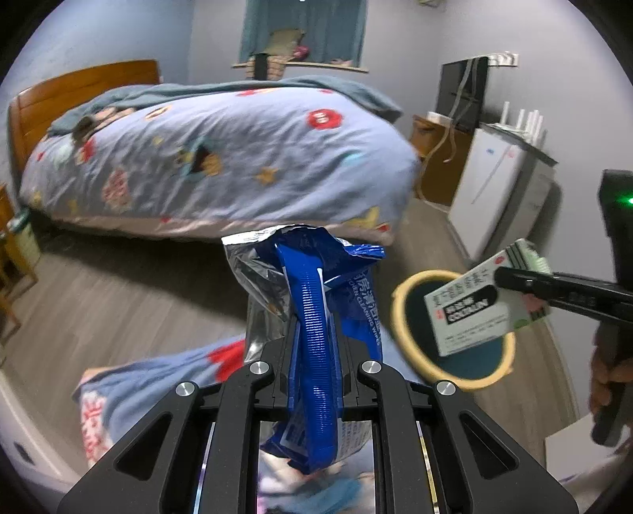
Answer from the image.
[request] distance from the blue wipes packet at (317,308) to point (147,394)? No need to be exact.
[reply] 31 cm
[request] How far away does point (497,384) sit from the point where this was shot? No need to be exact.
[reply] 51 cm
[request] Estimate the distance from the camera to the blue wipes packet at (317,308). No need to be exact.
[reply] 11 cm
